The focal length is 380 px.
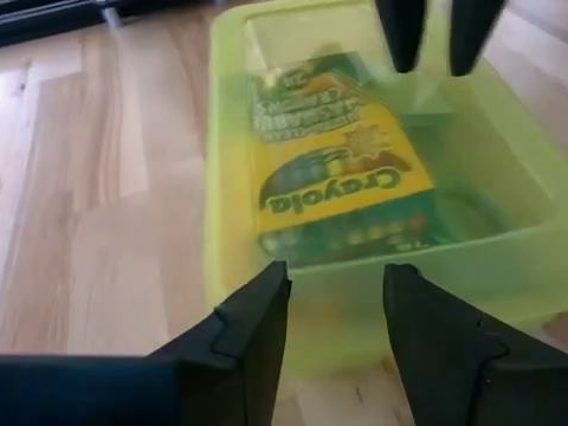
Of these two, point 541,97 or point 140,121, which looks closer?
point 541,97

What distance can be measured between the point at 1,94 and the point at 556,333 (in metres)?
0.378

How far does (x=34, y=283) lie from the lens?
186 mm

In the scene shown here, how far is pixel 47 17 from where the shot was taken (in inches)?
14.26

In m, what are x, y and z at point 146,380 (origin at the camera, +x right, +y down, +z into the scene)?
(-0.012, 0.015, 0.035)

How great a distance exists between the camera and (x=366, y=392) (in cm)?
13.3

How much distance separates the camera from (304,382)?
0.454ft

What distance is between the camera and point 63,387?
0.035 metres

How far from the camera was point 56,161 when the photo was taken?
0.791 feet

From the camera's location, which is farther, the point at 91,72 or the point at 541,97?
the point at 91,72

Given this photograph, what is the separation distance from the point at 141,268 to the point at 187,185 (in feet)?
0.170

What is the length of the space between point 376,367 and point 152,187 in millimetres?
148

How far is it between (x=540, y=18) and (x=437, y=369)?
303mm

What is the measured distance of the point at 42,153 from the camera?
0.248m

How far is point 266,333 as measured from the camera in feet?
0.240

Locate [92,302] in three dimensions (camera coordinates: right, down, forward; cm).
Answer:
(-8.5, 4.0, 17.4)

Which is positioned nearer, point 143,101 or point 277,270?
point 277,270

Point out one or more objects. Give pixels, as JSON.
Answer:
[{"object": "yellow-green crayon box", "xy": [333, 178]}]
